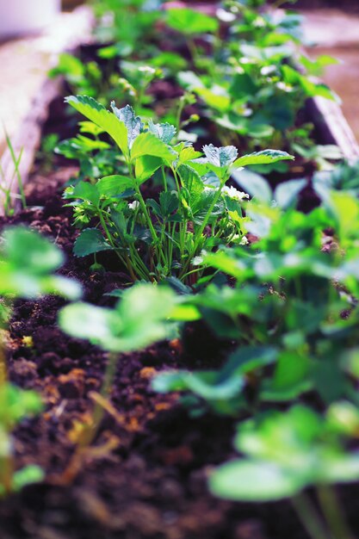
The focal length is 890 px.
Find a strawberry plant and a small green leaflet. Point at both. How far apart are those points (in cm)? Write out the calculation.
Strawberry plant: pixel (176, 201), depth ~ 74.3 cm
Small green leaflet: pixel (102, 119), depth ~ 67.8 cm
Difference across the image ~ 8.2 cm
Depth difference = 74.3 - 67.8 = 6.5 cm
Straight-line distance = sqrt(difference across the image**2 + depth difference**2) = sqrt(8.2**2 + 6.5**2) = 10.5 cm
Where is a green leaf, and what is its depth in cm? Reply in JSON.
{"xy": [122, 319], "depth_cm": 55.5}
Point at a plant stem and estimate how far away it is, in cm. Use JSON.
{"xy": [201, 229], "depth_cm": 72.8}
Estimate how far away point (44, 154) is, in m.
1.09
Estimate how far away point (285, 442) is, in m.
0.50
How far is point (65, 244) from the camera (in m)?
0.84
